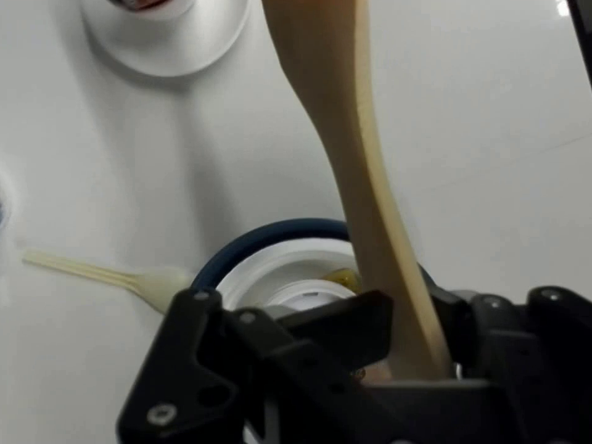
> Say how far the pale utensil at (81, 269) is from the point at (107, 410). In cm, please. Return JSON.
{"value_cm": 12.1}
> please estimate depth for the pale utensil at (81, 269)
In cm, please. Return JSON.
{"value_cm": 36.0}
> distance camera the point at (107, 410)
In cm, please. Return JSON.
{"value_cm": 37.6}
